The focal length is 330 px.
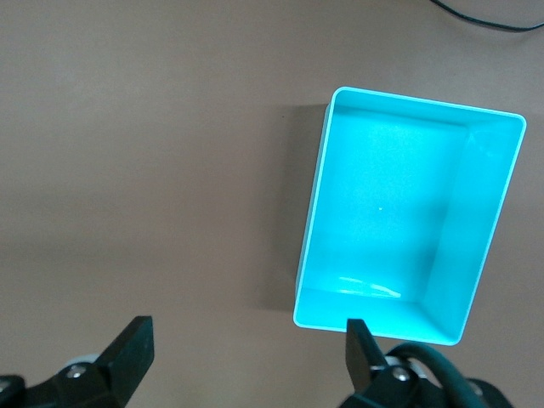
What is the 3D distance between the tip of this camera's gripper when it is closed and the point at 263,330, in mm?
434

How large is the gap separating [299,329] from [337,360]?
0.094 m

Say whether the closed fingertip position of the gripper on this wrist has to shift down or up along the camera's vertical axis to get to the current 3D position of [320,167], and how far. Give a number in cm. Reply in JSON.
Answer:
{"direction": "up", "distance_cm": 10.9}

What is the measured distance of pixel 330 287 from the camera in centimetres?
55.4

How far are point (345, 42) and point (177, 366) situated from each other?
60.2cm

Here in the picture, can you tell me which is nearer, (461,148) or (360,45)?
(360,45)

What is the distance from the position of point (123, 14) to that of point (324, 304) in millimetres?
524

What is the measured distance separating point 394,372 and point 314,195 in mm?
346

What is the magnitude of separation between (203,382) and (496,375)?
53.1cm

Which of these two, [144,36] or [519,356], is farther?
[519,356]

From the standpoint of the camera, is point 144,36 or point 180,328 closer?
point 144,36

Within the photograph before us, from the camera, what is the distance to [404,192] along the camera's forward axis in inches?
20.44

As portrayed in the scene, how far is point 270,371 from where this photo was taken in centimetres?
58.6

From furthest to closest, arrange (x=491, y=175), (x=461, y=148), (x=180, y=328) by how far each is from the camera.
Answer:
(x=180, y=328) > (x=461, y=148) > (x=491, y=175)

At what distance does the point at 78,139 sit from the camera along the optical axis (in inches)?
19.69

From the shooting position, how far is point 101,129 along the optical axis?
0.497 meters

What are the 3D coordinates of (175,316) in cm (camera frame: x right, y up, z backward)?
(-16.9, -19.1, -56.3)

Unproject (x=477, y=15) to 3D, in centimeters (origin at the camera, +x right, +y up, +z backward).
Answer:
(29.0, 27.1, -46.5)

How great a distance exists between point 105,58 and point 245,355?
0.529 m

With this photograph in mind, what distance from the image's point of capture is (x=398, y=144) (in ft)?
1.651

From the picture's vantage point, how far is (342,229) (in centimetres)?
53.2

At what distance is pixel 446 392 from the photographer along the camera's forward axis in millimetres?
98

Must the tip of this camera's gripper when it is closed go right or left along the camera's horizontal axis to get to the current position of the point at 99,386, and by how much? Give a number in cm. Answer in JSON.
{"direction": "left", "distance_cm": 4.3}

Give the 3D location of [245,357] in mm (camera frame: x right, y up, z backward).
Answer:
(-51, -269, -580)

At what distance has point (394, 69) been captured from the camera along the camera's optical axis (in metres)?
0.480

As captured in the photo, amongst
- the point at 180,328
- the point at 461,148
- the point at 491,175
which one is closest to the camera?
the point at 491,175

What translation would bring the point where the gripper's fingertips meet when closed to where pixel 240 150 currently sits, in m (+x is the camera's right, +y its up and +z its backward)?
(-0.041, 0.143, -0.340)
